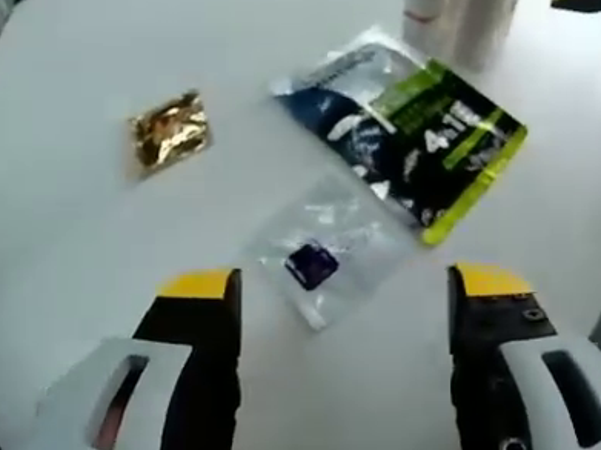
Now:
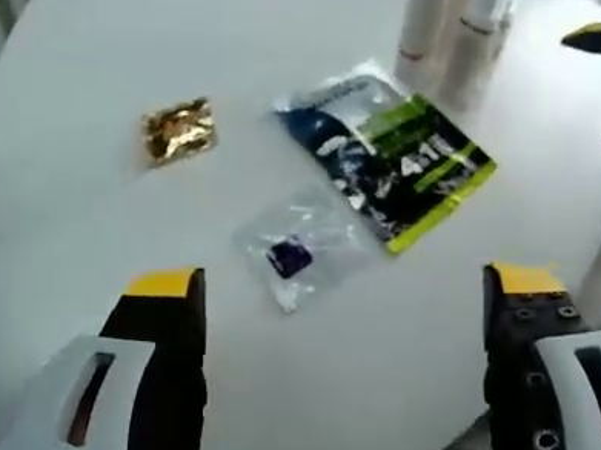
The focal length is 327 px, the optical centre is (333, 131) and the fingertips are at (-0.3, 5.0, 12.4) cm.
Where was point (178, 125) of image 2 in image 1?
[168, 125]
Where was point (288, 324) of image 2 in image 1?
[319, 342]
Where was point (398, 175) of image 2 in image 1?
[423, 153]
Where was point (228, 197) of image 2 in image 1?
[232, 201]
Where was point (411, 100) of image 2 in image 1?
[426, 67]
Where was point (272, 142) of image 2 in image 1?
[276, 130]
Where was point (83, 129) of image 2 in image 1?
[71, 143]
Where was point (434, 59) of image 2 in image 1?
[445, 18]
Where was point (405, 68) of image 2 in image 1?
[414, 32]
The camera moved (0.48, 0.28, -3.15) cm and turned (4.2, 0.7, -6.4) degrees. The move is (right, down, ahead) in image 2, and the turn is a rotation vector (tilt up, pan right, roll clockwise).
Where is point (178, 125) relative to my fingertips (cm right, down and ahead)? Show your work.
Match in image 1: (168, 125)
Lens distortion: large, but it mostly cancels out here
With the camera's turn undone = (168, 125) rotated by (-4.2, -0.7, 6.4) degrees = (163, 130)
Parallax in x = 163 - 178 = -15 px
Pixels from centre = 163 - 333 = -170 px
Depth = (focal length · move right - pixels from centre · move ahead) / parallax = (327 · 0.48 - (-170) · (-3.15)) / (-15) = (156.96 - 535.5) / (-15) = -378.54 / (-15) = 25.2 cm
Right of the camera ≈ -13.0 cm
Down from the camera ≈ -0.5 cm
From the fingertips = (right, down, depth) - fingertips = (-13.0, -0.5, 25.2) - (-0.3, 5.0, 12.4) = (-12.7, -5.5, 12.8) cm
Between the fingers? no
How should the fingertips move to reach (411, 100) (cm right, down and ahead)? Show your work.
Match in image 1: (426, 67)
Lens distortion: too large to triangulate
Estimated depth ≈ 28.4 cm
Right of the camera = (x - centre x) · depth / focal length = (411 - 333) · 28.4 / 327 = 6.8 cm
Down from the camera = (y - centre y) · depth / focal length = (100 - 131) · 28.4 / 327 = -2.7 cm
From the fingertips = (right, down, depth) - fingertips = (6.8, -2.7, 28.4) - (-0.3, 5.0, 12.4) = (7.1, -7.7, 16.0) cm
Between the fingers? no
